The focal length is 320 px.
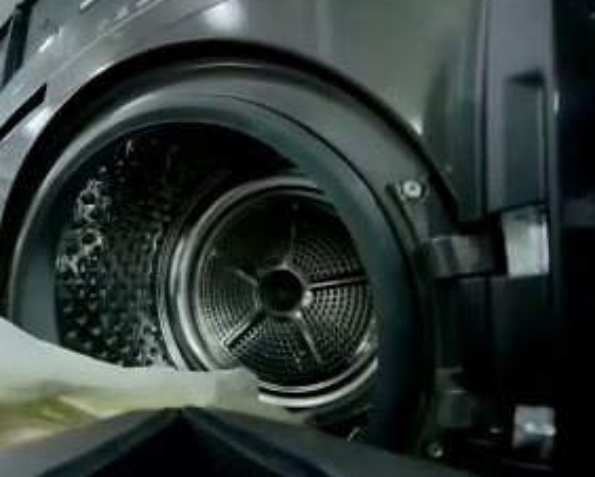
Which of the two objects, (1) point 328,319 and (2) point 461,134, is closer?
(2) point 461,134

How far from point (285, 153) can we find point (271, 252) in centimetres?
49.6

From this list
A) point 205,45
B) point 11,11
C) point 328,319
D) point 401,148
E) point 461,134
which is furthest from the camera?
point 11,11

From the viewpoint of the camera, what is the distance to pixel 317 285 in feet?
2.18

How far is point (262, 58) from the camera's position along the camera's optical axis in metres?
0.21

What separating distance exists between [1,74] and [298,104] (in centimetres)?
433.6

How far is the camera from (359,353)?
631 mm

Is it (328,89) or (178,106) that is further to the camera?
(178,106)

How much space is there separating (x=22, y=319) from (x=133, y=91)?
0.30 m

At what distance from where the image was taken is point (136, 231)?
1.995 feet

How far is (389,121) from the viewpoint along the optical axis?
190mm

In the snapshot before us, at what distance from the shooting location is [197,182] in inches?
26.11

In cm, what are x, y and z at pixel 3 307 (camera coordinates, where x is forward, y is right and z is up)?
(26.7, -34.5, -8.5)

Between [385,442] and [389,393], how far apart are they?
0.099 ft

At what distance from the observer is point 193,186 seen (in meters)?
0.66

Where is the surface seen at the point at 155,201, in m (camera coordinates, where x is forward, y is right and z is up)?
(0.619, -0.294, 0.081)

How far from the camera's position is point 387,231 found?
189mm

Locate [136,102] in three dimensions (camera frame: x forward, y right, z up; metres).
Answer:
(0.244, -0.135, 0.125)

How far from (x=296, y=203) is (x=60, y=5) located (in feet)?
12.51

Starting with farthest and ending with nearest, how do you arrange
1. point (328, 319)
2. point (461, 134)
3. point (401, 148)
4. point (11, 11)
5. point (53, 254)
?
point (11, 11), point (328, 319), point (53, 254), point (401, 148), point (461, 134)

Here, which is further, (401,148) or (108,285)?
(108,285)

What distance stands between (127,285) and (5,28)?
4.93 m

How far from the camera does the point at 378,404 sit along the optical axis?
0.18m
